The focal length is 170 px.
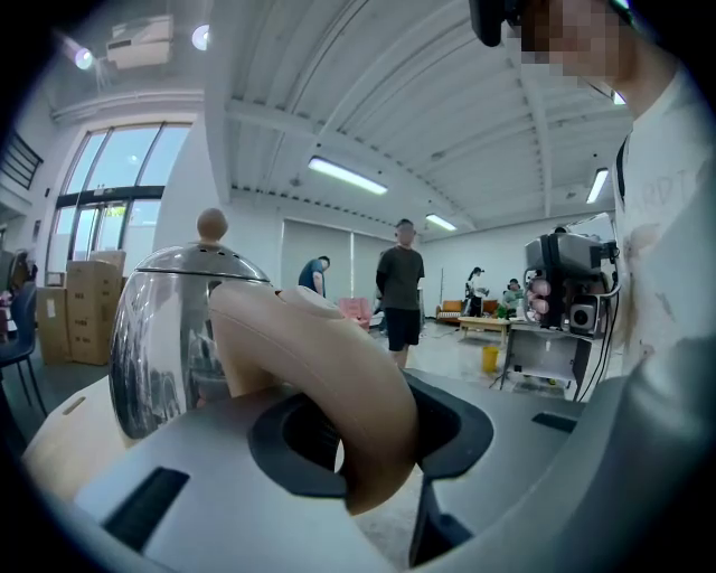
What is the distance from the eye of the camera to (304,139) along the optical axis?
1.680 meters

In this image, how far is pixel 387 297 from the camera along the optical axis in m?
1.655

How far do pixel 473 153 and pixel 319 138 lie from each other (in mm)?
2063

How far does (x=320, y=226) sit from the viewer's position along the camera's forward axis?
148.36 inches

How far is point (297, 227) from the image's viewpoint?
11.326ft

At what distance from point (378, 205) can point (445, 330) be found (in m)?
3.532

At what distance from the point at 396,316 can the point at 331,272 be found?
2707 millimetres

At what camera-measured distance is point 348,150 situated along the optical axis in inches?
71.53

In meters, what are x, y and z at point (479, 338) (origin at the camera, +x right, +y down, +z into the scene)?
(2.534, 1.115, 3.148)

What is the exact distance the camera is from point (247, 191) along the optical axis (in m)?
2.677

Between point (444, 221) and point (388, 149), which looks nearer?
point (388, 149)

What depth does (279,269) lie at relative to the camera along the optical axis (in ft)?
10.492

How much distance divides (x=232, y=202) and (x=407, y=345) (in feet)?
12.385

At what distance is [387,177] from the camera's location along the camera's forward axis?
252.4 centimetres

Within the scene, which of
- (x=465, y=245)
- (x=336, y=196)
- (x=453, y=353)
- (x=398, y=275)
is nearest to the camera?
(x=398, y=275)

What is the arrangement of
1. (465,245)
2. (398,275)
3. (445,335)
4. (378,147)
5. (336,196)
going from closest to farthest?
(398,275)
(378,147)
(336,196)
(445,335)
(465,245)

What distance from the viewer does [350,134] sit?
1.666 m

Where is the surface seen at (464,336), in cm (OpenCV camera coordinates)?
(231.0, 111.0, 338.8)

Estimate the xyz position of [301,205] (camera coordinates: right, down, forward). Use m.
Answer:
(-1.318, -1.783, 3.357)

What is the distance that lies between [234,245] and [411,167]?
10.929 feet

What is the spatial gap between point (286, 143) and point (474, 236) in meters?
5.001

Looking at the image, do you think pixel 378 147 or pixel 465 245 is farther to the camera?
pixel 465 245

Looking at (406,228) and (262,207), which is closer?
(406,228)
